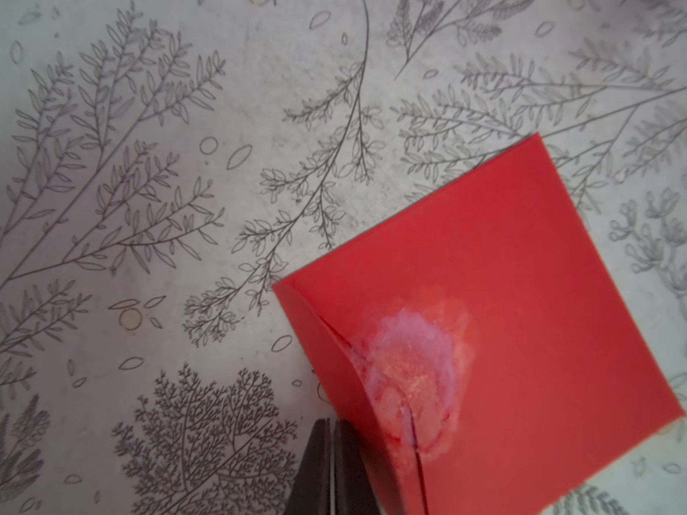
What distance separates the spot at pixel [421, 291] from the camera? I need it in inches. Approx. 4 inches
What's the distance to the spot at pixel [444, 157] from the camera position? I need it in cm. Approx. 10 centimetres
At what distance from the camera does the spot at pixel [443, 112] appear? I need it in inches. Approx. 4 inches
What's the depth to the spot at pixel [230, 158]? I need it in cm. Approx. 10 centimetres
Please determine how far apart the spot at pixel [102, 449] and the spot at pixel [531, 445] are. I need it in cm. Approx. 15 centimetres
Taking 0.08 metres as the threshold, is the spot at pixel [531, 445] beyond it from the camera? Yes
